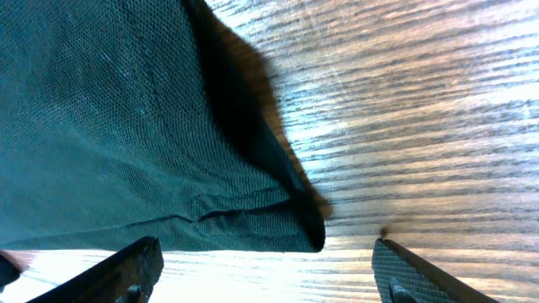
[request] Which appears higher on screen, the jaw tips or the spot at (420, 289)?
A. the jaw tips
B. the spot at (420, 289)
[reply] A
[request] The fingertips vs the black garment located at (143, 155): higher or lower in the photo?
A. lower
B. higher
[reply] A
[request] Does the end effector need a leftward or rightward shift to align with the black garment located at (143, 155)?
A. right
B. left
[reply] B
